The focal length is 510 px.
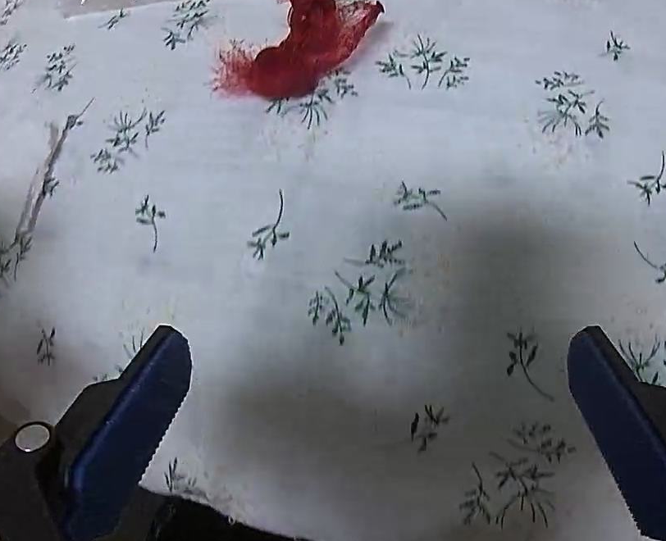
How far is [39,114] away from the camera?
0.270 meters

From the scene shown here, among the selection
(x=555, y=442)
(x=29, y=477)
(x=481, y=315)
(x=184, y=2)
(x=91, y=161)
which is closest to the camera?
(x=29, y=477)

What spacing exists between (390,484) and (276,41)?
8.93 inches

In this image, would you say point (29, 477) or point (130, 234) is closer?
point (29, 477)

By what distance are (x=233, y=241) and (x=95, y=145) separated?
10.9cm

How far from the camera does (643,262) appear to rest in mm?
185

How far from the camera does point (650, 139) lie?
20.3cm

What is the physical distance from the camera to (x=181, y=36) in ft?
0.892

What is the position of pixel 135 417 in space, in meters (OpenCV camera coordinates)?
(-0.039, 0.030, 0.091)

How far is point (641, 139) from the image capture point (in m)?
0.204

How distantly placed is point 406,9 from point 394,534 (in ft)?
0.846

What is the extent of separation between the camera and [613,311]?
181 millimetres

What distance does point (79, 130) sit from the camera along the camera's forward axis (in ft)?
0.849

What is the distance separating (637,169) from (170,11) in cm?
28.9

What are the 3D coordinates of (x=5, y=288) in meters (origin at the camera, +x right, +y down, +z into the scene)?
(-0.176, 0.016, 0.230)

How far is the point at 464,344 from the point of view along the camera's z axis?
188mm

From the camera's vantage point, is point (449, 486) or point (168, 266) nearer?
point (449, 486)
